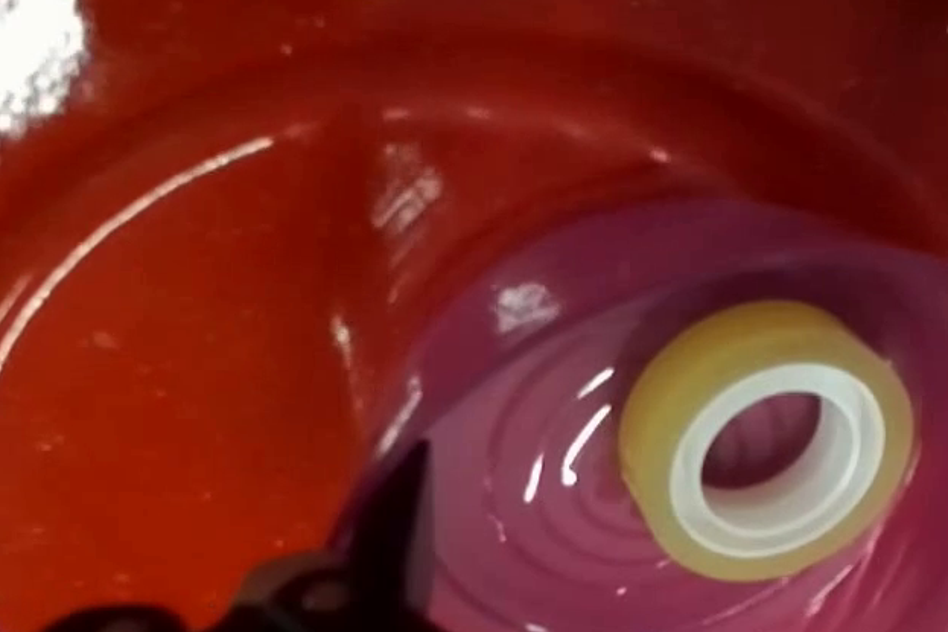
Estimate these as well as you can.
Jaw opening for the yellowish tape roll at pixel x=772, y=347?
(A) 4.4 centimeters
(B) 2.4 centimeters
(A) 4.4 centimeters

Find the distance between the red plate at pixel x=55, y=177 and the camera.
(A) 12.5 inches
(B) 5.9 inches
(B) 5.9 inches

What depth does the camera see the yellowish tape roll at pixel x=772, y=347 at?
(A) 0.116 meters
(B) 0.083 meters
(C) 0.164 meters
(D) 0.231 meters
(C) 0.164 meters

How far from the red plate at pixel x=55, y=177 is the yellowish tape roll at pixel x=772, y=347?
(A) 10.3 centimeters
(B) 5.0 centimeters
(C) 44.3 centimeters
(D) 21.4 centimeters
(A) 10.3 centimeters

